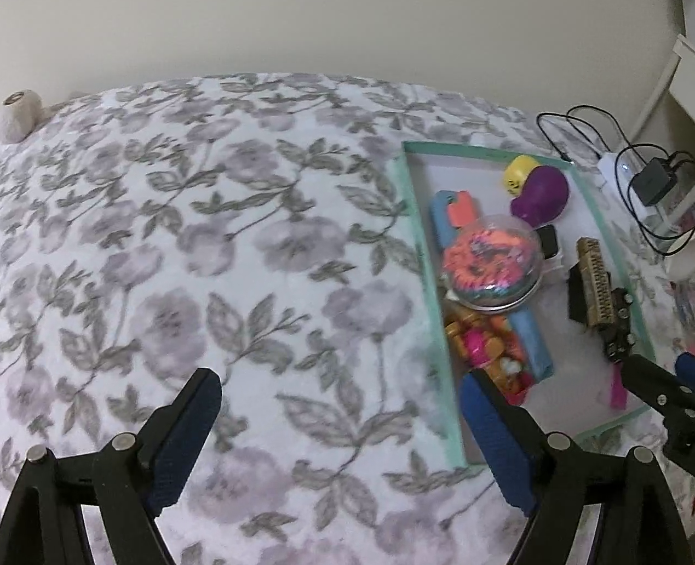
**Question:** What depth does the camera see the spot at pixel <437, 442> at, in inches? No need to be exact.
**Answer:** Roughly 8 inches from the viewpoint.

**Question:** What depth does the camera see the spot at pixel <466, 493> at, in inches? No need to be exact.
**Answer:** Roughly 8 inches from the viewpoint.

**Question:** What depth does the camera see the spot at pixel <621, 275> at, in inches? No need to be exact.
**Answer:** Roughly 10 inches from the viewpoint.

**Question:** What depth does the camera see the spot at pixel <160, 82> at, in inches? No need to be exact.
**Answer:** Roughly 16 inches from the viewpoint.

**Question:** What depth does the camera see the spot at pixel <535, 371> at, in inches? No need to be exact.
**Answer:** Roughly 8 inches from the viewpoint.

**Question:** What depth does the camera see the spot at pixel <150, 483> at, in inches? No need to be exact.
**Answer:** Roughly 2 inches from the viewpoint.

